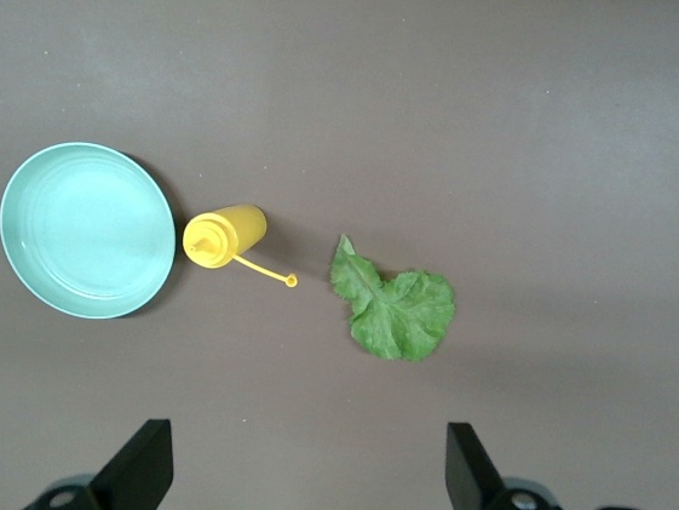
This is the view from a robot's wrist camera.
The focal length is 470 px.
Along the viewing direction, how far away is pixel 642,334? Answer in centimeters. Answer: That's 54.5 cm.
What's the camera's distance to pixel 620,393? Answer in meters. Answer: About 0.559 m.
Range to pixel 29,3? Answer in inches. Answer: Approximately 19.9 in.
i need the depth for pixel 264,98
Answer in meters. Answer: Around 0.514 m.
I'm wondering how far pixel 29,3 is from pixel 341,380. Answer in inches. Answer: 21.4 in
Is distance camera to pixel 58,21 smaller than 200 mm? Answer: Nope.
